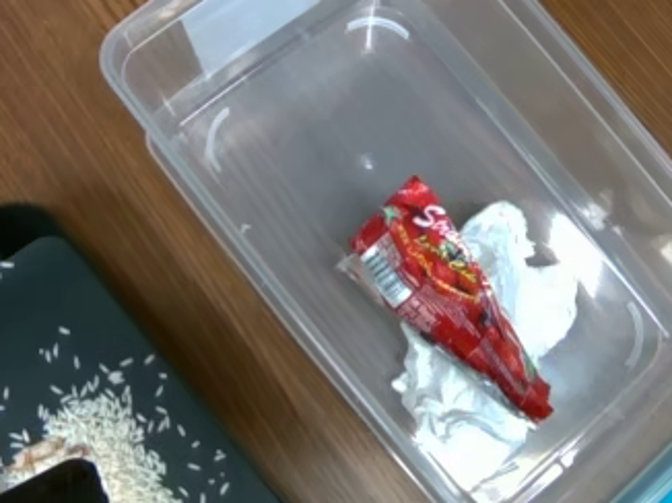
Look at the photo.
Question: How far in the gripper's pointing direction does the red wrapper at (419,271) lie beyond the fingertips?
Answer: 0.23 m

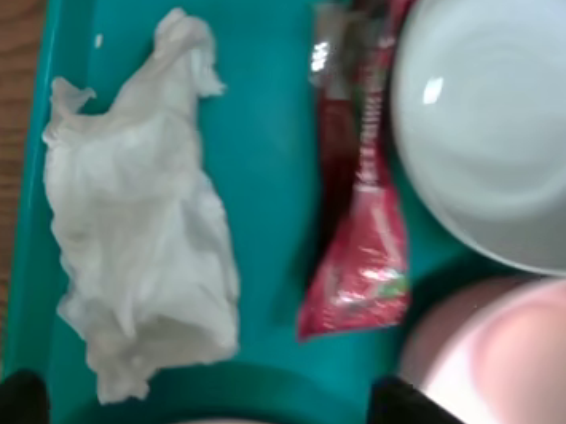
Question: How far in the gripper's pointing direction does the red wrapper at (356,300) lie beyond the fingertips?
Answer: 0.09 m

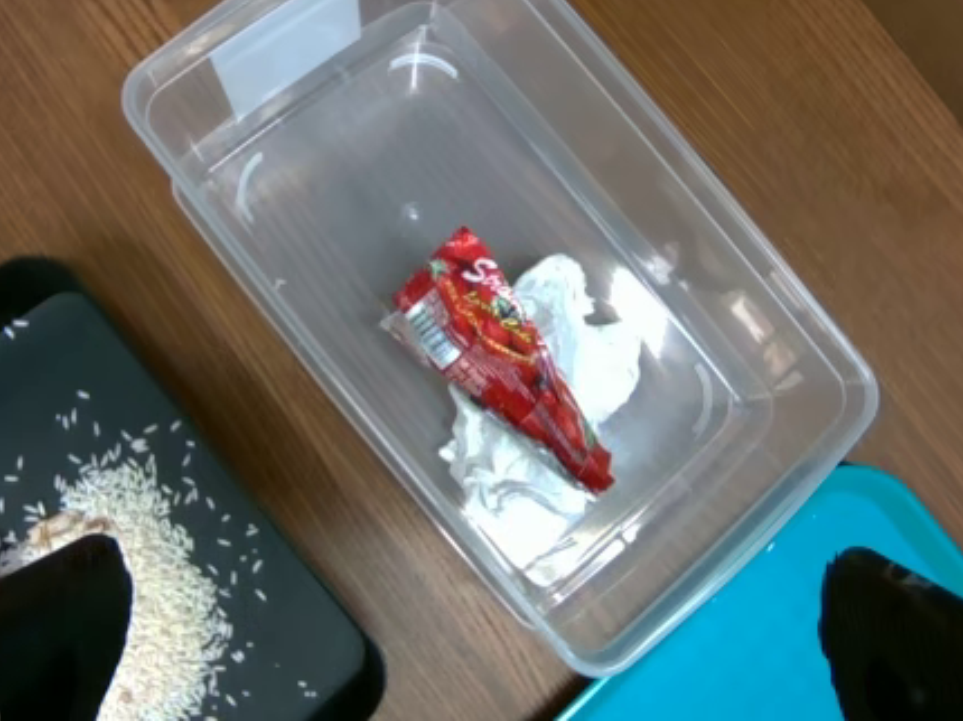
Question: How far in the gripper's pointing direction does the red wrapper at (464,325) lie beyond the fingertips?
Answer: 0.23 m

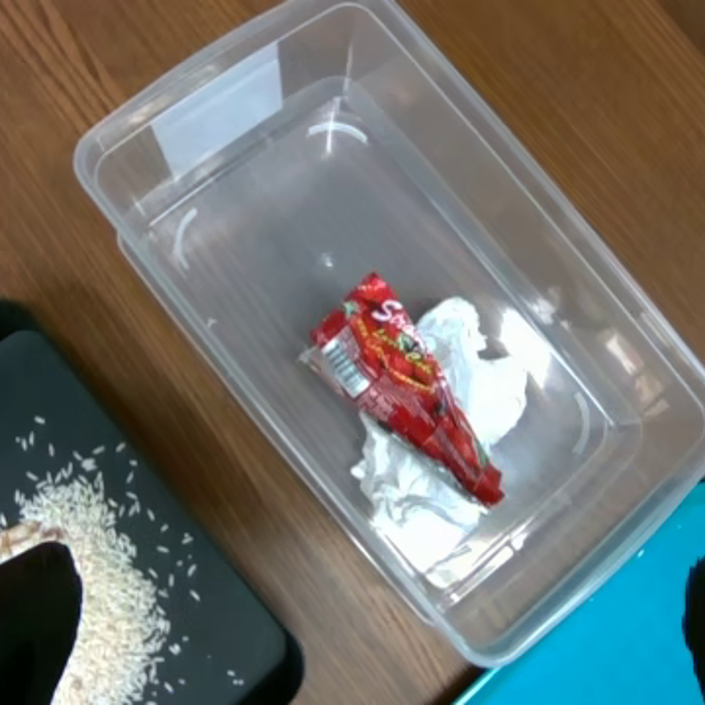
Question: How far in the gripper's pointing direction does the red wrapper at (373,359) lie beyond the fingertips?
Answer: 0.23 m

